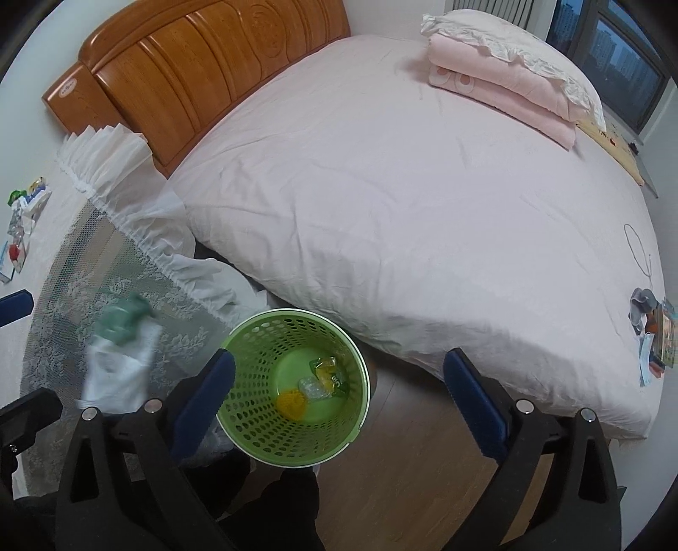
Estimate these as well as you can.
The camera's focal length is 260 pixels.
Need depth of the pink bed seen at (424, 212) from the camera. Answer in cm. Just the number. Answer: 51.4
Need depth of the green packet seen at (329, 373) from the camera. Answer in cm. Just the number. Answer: 61.5
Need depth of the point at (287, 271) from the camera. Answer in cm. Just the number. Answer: 51.0
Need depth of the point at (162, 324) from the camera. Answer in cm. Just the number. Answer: 33.6
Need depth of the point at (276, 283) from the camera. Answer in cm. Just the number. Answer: 53.0
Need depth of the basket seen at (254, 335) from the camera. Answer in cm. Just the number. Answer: 45.5
